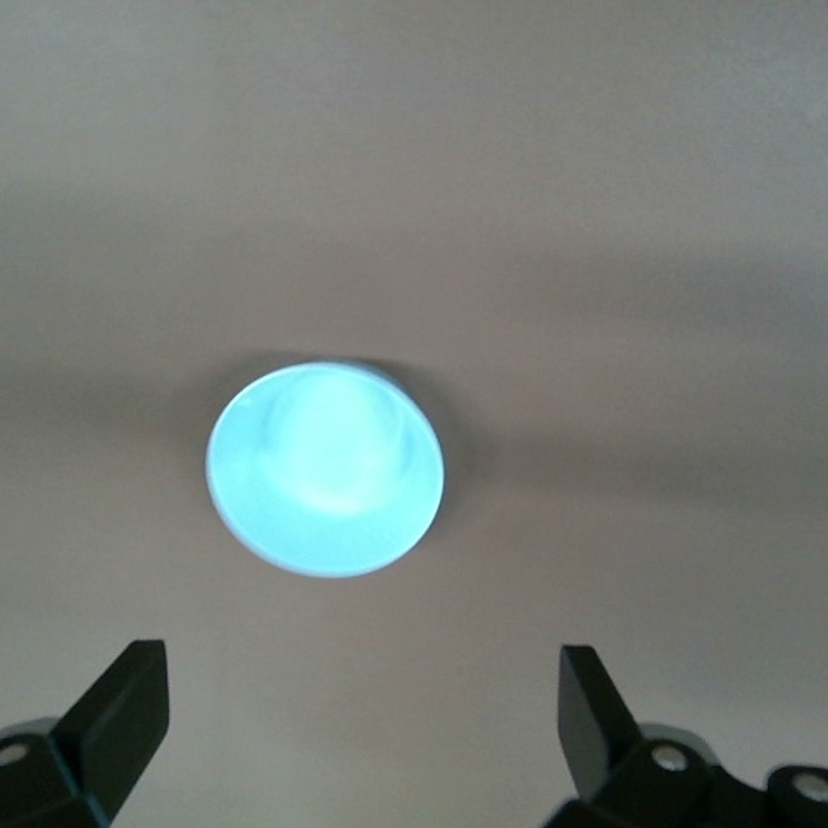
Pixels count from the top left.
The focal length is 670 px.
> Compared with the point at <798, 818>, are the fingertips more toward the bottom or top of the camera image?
Top
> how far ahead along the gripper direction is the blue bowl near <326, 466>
22.1 centimeters
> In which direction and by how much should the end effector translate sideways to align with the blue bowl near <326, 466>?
Left 3.6 centimeters
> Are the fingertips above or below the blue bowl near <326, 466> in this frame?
Below
